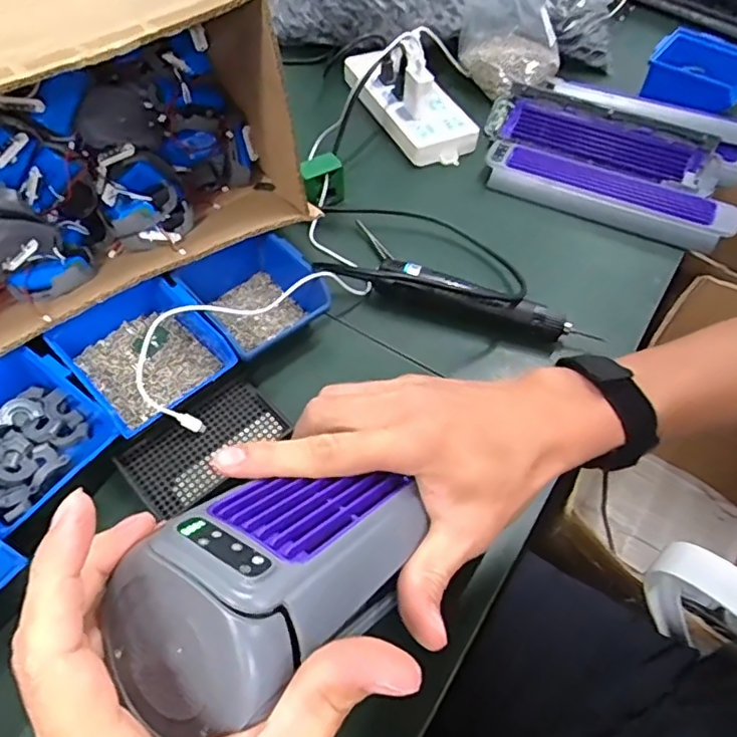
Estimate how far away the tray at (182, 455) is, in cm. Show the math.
Edges: (135, 494), (270, 405)
Physical size across the view ~ 14.2 cm
Size in pixels = sqrt((270 - 135)**2 + (494 - 405)**2) = 162 px
Focal length ~ 580 px
Distance from the camera = focal length * physical size / size in pixels = 580 * 14.2 / 162 = 50.8 cm
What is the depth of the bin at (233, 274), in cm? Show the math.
Edges: (171, 274), (330, 304)
Physical size across the view ~ 16.2 cm
Size in pixels = sqrt((330 - 171)**2 + (304 - 274)**2) = 162 px
Distance from the camera = focal length * physical size / size in pixels = 580 * 16.2 / 162 = 58.0 cm
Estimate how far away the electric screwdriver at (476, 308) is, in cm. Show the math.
Edges: (380, 269), (602, 340)
Physical size across the view ~ 24.2 cm
Size in pixels = sqrt((602 - 380)**2 + (340 - 269)**2) = 233 px
Distance from the camera = focal length * physical size / size in pixels = 580 * 24.2 / 233 = 60.2 cm
